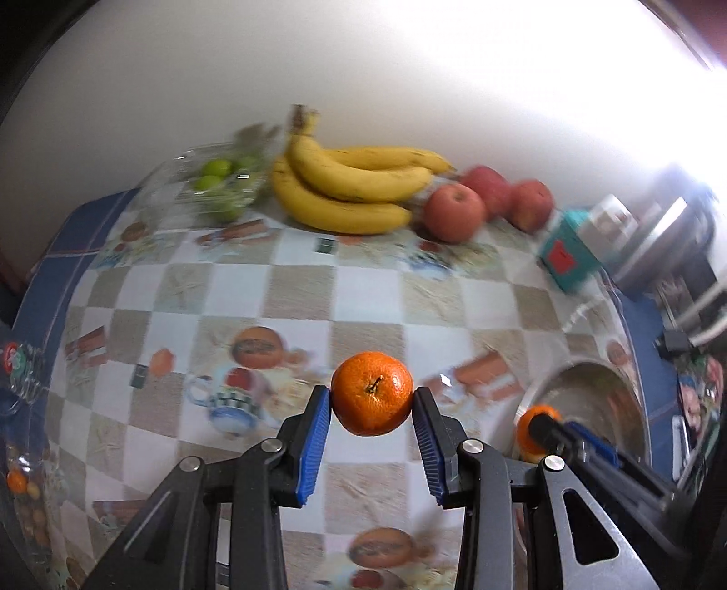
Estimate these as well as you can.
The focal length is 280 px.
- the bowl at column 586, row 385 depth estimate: 0.24 metres
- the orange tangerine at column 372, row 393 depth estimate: 0.11 metres
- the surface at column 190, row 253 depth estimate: 0.27 metres
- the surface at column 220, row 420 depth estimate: 0.20 metres
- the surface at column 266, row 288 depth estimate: 0.26 metres
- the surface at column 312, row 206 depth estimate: 0.28 metres
